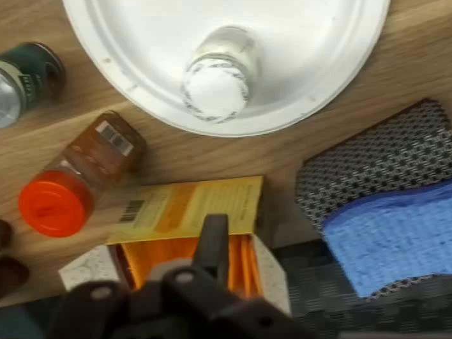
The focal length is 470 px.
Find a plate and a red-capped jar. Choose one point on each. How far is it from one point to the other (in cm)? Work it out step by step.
Plate: pixel (101, 11), depth ~ 32.4 cm
Red-capped jar: pixel (72, 180), depth ~ 29.7 cm
Gap across the image ~ 11.7 cm
Depth gap = 32.4 - 29.7 = 2.7 cm
Distance = sqrt(gap across the image**2 + depth gap**2) = sqrt(11.7**2 + 2.7**2) = 12.0 cm
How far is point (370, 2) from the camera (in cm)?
30.3
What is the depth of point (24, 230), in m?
0.449
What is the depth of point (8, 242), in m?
0.450
